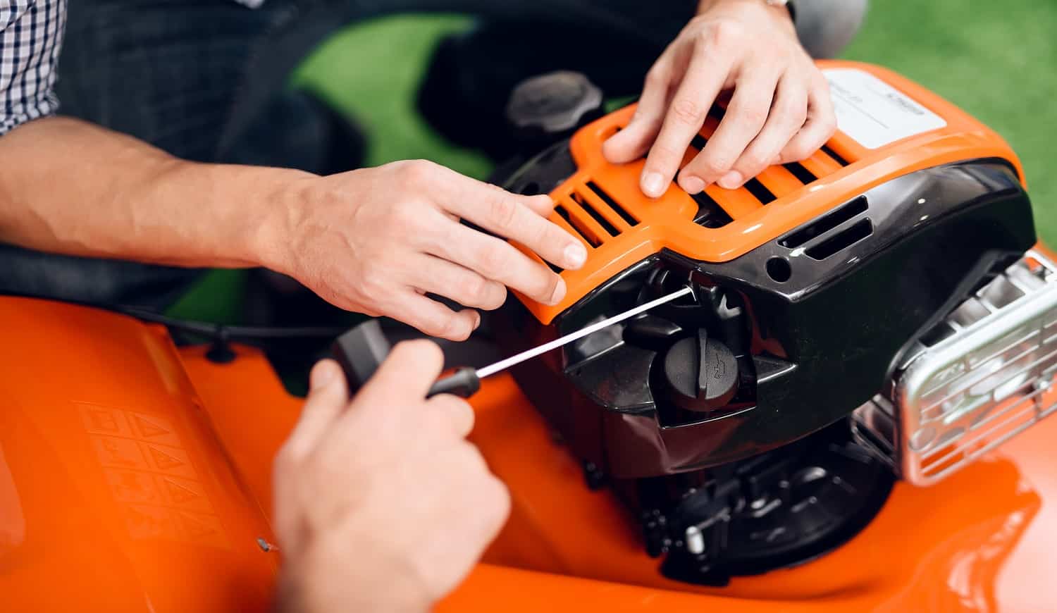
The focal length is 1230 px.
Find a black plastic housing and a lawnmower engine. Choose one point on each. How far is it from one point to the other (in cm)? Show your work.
Black plastic housing: at (792, 317), depth ≈ 62.4 cm
Lawnmower engine: at (786, 320), depth ≈ 62.5 cm
Difference across the image ≈ 0.3 cm
Depth difference = 62.5 - 62.4 = 0.1 cm
Total distance = √(difference across the image² + depth difference²) = √(0.3² + 0.1²) = 0.3 cm
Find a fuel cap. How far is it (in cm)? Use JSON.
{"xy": [553, 103], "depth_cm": 76.3}
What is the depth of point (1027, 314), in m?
0.67
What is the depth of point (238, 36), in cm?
94.0
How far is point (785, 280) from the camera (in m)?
0.62
